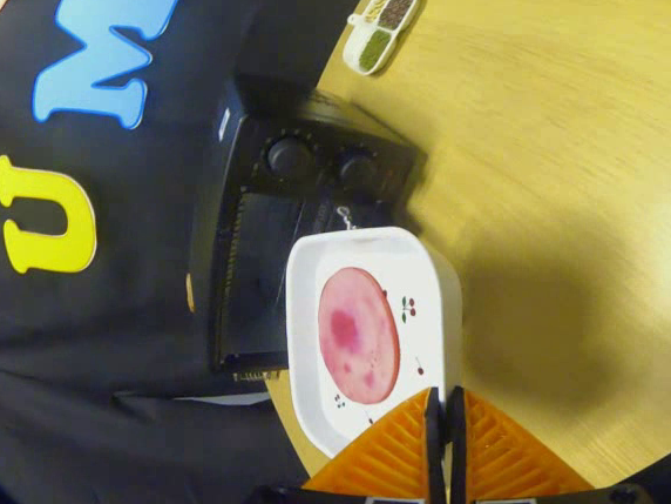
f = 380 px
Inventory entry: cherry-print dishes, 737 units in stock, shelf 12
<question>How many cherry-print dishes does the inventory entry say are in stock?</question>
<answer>The entry says 737 units are in stock.</answer>
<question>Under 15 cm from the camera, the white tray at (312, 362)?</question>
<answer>nope</answer>
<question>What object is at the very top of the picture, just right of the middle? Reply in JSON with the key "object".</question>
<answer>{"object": "small white divided dish"}</answer>
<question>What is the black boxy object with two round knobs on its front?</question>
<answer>It is a toaster oven.</answer>
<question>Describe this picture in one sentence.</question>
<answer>An orange and black gripper holds a white dish with a round pink item in it over a wooden table, near a black toaster oven and a black cloth with colorful letters.</answer>
